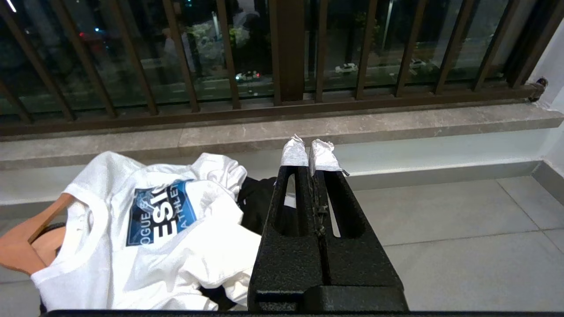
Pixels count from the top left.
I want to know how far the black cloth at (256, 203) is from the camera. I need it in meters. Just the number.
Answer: 0.460
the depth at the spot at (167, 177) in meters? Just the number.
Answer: 0.598
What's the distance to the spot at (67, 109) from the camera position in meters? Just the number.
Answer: 0.820
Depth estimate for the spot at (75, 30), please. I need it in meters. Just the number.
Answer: 0.701
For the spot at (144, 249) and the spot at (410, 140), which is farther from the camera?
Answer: spot at (410, 140)
